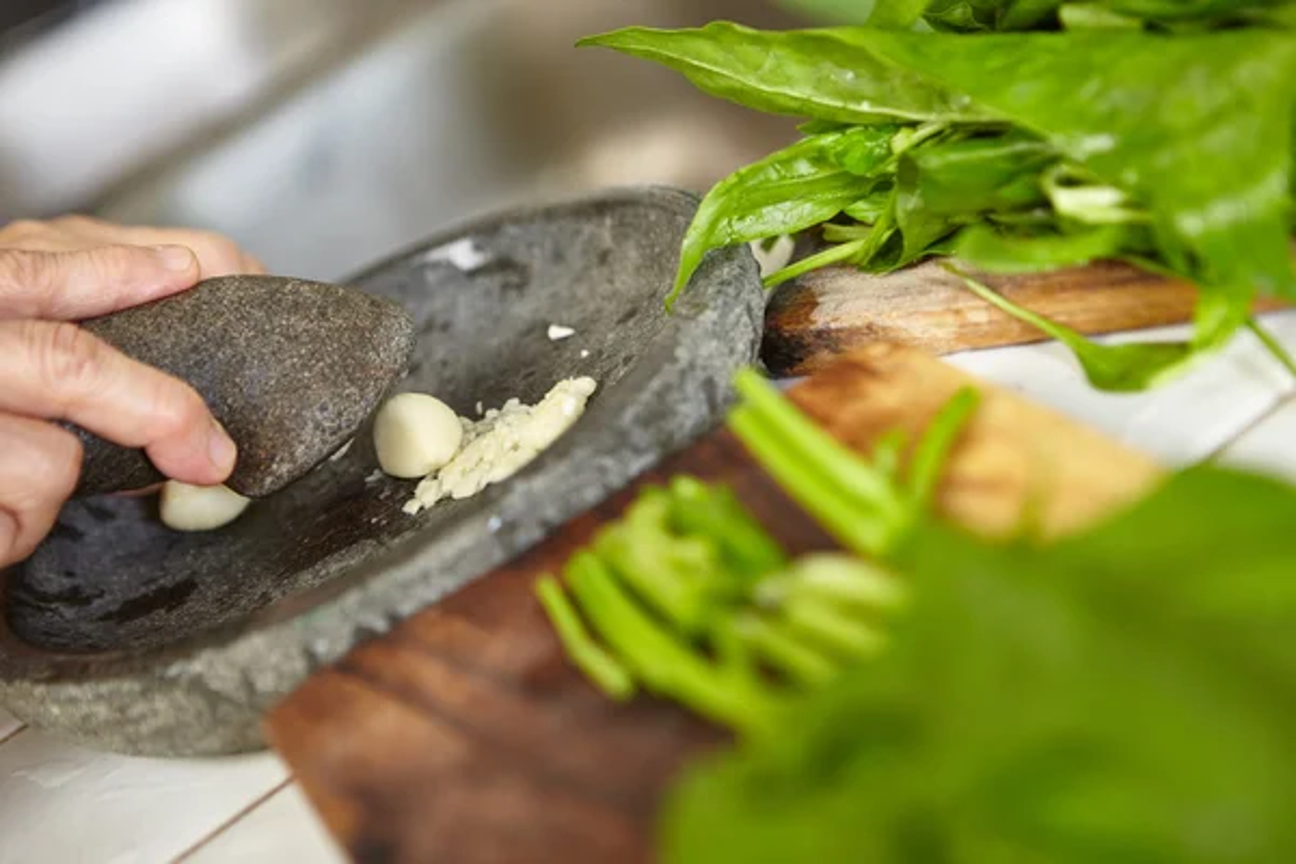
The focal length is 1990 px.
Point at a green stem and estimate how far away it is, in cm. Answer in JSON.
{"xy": [815, 446], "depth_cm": 41.8}
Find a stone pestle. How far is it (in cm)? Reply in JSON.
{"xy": [260, 372], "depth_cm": 53.7}
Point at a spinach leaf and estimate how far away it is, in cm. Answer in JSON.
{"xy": [795, 74], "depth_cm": 51.0}
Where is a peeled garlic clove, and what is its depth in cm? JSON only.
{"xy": [415, 435], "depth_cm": 54.6}
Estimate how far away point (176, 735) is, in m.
0.473
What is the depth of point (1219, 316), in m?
0.452
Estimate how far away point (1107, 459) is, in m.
0.415
